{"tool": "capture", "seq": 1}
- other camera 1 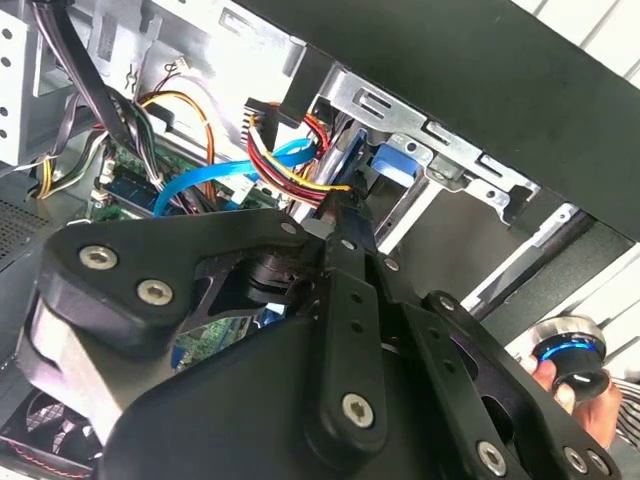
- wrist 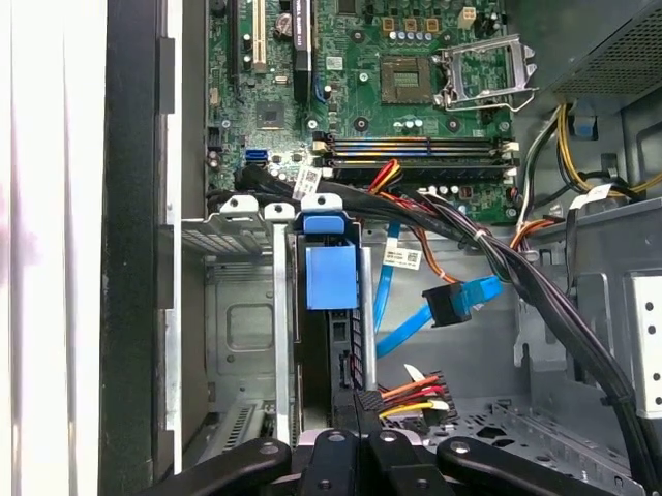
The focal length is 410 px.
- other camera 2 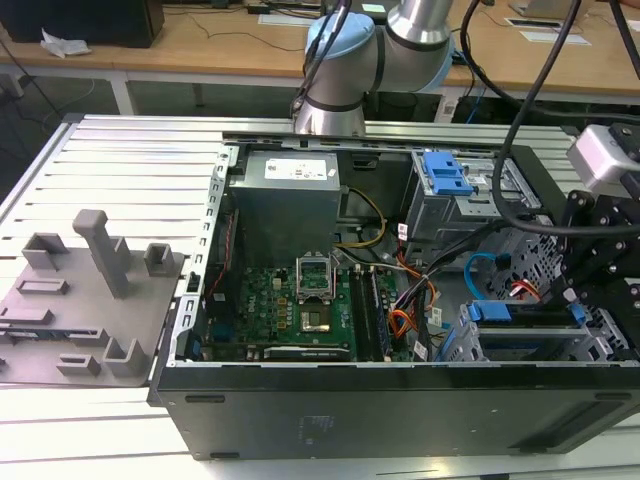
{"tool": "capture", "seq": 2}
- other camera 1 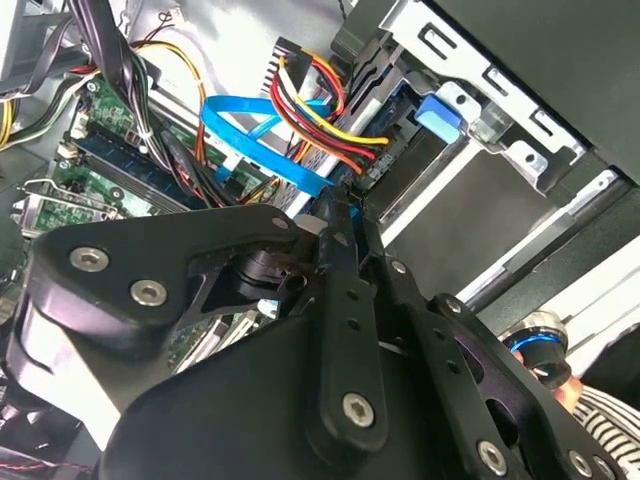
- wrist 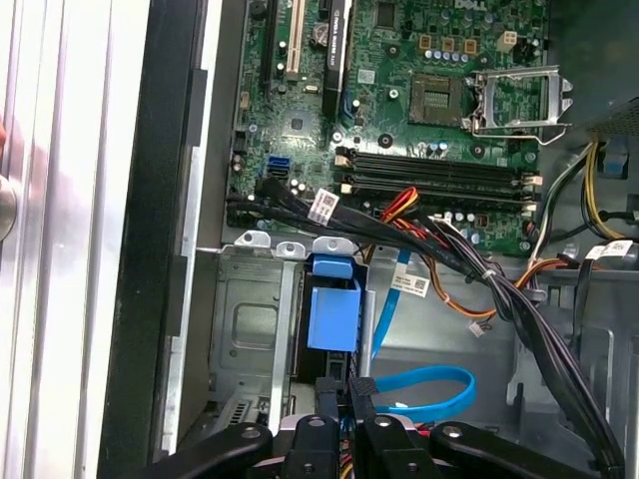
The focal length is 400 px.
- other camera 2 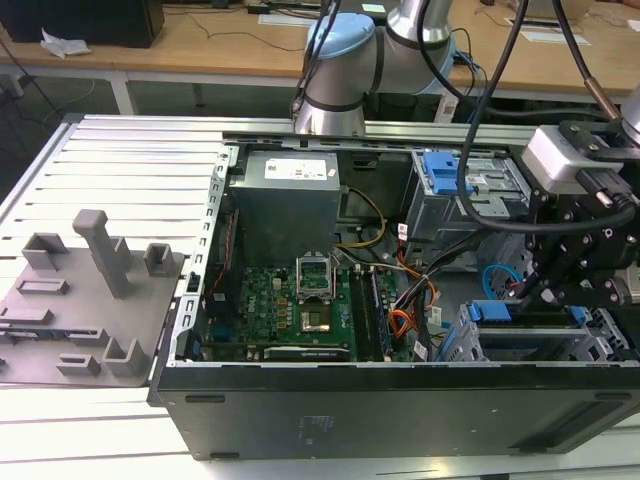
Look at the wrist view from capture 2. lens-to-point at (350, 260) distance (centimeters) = 17.1
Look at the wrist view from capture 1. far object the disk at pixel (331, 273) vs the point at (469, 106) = point at (469, 106)
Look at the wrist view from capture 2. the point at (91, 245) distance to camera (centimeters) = 32.4
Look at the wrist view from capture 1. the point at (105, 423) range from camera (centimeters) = 14.2
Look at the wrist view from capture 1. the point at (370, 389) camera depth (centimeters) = 17.5
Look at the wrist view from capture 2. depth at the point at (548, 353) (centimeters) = 21.1
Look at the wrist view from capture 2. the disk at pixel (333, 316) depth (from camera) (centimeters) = 16.8
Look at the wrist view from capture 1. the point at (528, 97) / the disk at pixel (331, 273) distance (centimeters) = 24.9
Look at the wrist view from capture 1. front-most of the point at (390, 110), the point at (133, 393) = point at (133, 393)
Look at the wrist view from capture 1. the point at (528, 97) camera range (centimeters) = 31.6
